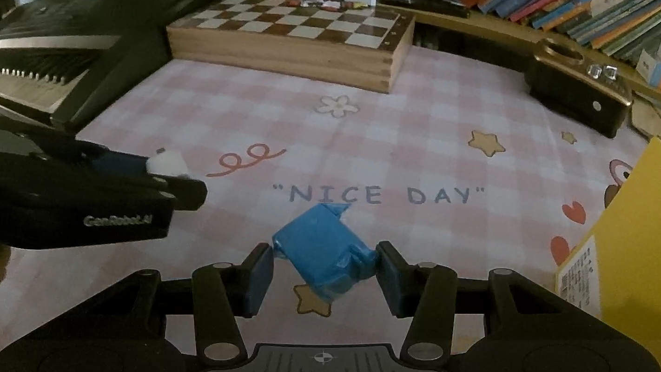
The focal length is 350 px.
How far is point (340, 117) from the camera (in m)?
0.31
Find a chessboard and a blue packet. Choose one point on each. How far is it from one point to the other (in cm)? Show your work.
Chessboard: pixel (332, 41), depth ≈ 32.8 cm
Blue packet: pixel (332, 259), depth ≈ 12.7 cm
Gap across the image ≈ 15.8 cm
Depth gap = 32.8 − 12.7 = 20.1 cm
Straight-line distance = √(gap across the image² + depth gap²) = √(15.8² + 20.1²) = 25.6 cm
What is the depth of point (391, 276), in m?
0.10
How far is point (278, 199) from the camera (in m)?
0.24
